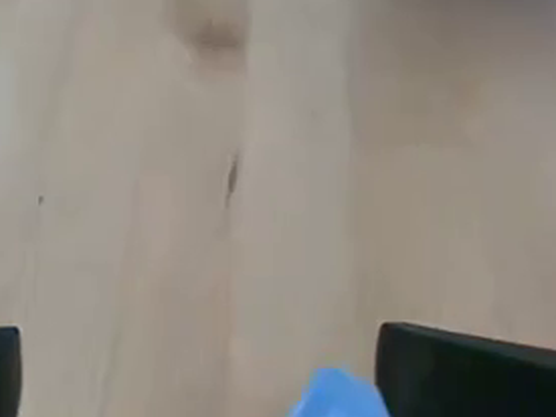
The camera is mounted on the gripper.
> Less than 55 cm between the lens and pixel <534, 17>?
yes
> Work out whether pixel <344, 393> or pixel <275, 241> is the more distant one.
pixel <275, 241>
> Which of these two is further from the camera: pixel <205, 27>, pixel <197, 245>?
pixel <205, 27>
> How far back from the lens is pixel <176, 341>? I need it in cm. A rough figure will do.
25
